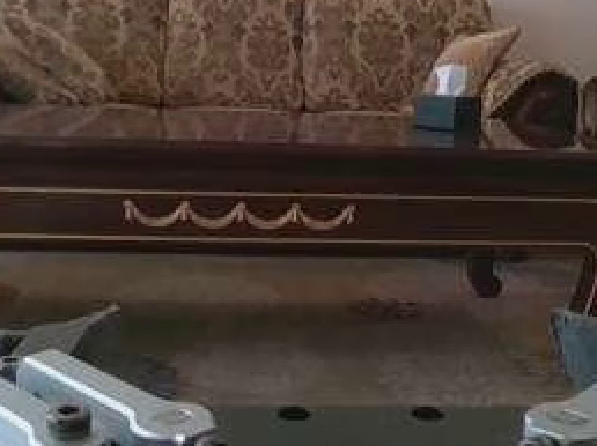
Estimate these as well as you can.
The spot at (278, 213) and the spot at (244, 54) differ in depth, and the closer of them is the spot at (278, 213).
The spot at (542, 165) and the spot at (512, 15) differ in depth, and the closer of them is the spot at (542, 165).
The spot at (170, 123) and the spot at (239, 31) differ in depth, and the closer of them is the spot at (170, 123).
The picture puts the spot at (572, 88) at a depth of 293 cm.
